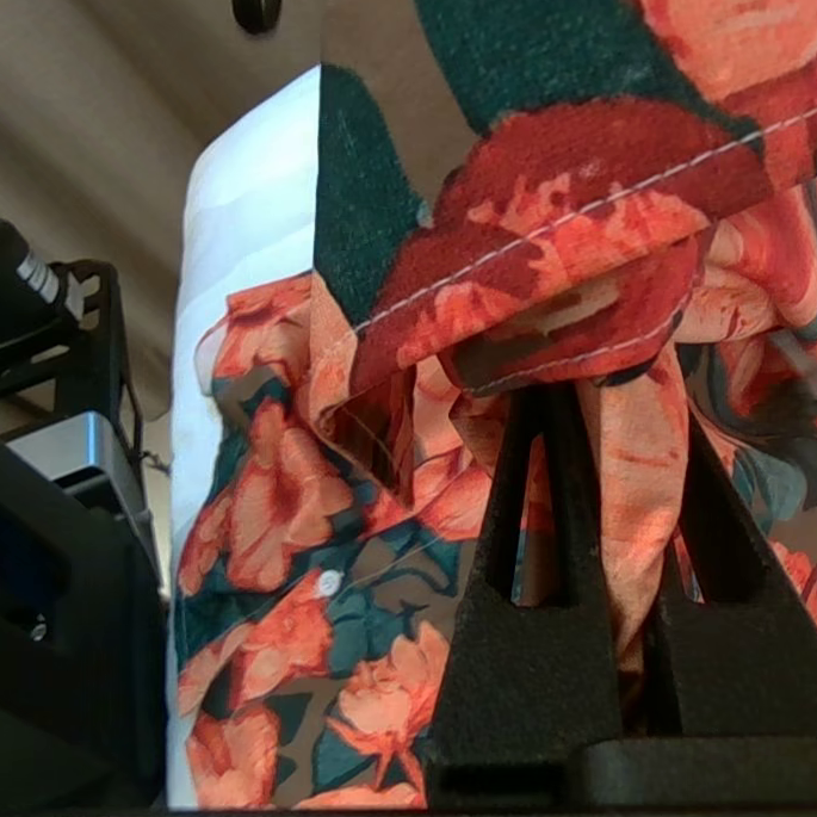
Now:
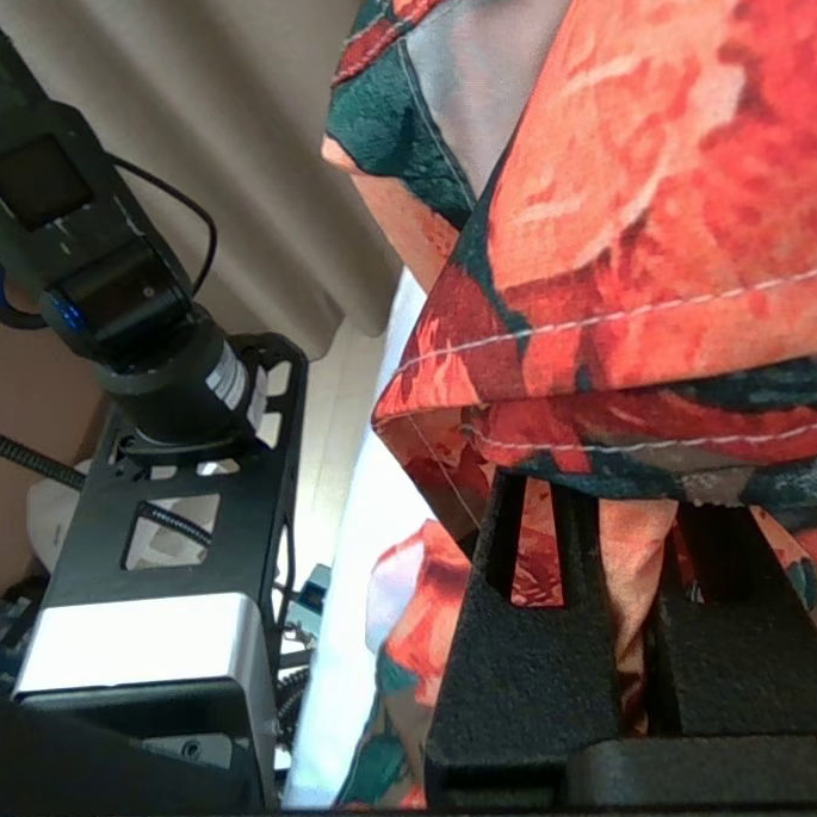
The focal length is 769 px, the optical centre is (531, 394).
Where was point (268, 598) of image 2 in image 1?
[103, 428]
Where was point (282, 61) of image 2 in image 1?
[29, 117]
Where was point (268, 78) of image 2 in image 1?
[21, 137]
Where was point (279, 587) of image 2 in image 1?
[112, 423]
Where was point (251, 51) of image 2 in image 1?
out of view
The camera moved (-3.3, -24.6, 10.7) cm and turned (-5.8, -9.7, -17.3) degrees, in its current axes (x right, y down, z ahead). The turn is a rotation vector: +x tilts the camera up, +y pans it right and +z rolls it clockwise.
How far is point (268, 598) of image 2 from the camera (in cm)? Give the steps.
Same point in image 1: (103, 428)
Lens distortion: small
Corrected for the turn = (103, 428) rotated by (5.8, 9.7, 17.3) degrees = (276, 250)
Shift in y = 250 − 598 = -348 px
Pixels from centre = 250 − 394 = -144 px
Depth = (focal length × move down − pixels from centre × move ahead) / shift = (769 × (-24.6) − (-144) × 10.7) / (-348) = (-18917.4 − (-1540.8)) / (-348) = -17376.6 / (-348) = 49.9 cm
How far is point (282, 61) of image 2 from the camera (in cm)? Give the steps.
Same point in image 1: (29, 117)
Lens distortion: small
Corrected for the turn = (29, 117) rotated by (5.8, 9.7, 17.3) degrees = (286, -63)
Shift in y = -63 − 61 = -124 px
Pixels from centre = -63 − 394 = -457 px
Depth = (focal length × move down − pixels from centre × move ahead) / shift = (769 × (-24.6) − (-457) × 10.7) / (-124) = (-18917.4 − (-4889.9)) / (-124) = -14027.5 / (-124) = 113.1 cm
